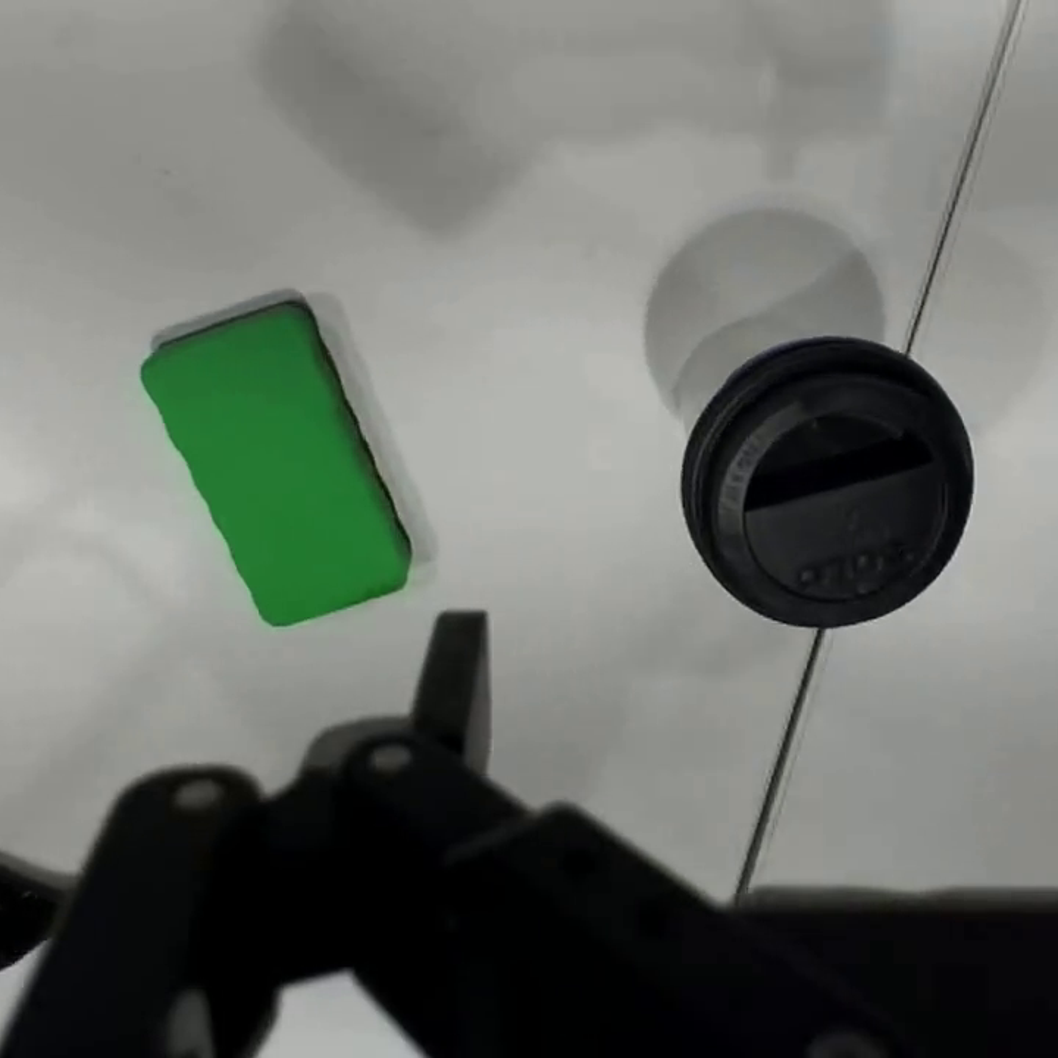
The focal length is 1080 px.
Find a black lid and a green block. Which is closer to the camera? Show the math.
Black lid: at (829, 468), depth ≈ 27.9 cm
Green block: at (241, 379), depth ≈ 34.5 cm
Comparison: 27.9 < 34.5
Answer: black lid
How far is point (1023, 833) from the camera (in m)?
0.474
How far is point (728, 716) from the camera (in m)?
0.436
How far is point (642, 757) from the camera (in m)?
0.440
